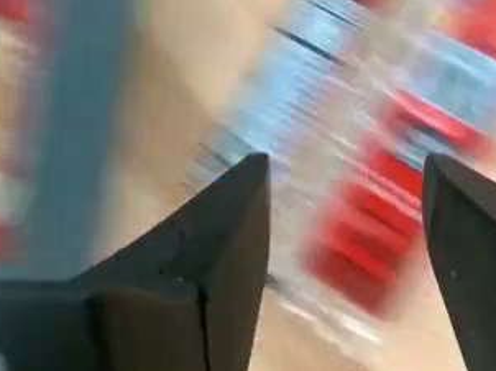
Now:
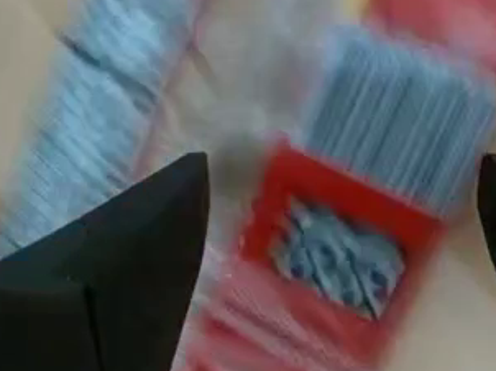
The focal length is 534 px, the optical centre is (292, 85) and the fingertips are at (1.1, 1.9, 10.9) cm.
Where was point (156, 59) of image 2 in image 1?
[334, 39]
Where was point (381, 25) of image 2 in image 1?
[460, 36]
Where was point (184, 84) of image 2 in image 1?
[351, 55]
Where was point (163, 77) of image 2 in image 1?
[338, 48]
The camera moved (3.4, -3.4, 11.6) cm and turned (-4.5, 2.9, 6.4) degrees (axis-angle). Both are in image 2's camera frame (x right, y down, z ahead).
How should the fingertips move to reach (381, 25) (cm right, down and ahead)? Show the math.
In image 1: (460, 36)
Lens distortion: small
Without the rotation = (460, 36) rotated by (4.5, -2.9, -6.4) degrees = (424, -23)
Shift in y = -23 - 25 = -48 px
Pixels from centre = -23 - 85 = -108 px
Depth = (focal length * move down - pixels from centre * move ahead) / shift = (534 * (-3.4) - (-108) * 11.6) / (-48) = (-1815.6 - (-1252.8)) / (-48) = -562.8 / (-48) = 11.7 cm
Right of the camera = (x - centre x) * depth / focal length = (381 - 292) * 11.7 / 534 = 1.9 cm
Down from the camera = (y - centre y) * depth / focal length = (25 - 85) * 11.7 / 534 = -1.3 cm
From the fingertips = (right, down, depth) - fingertips = (1.9, -1.3, 11.7) - (1.1, 1.9, 10.9) = (0.8, -3.2, 0.8) cm
Between the fingers? no
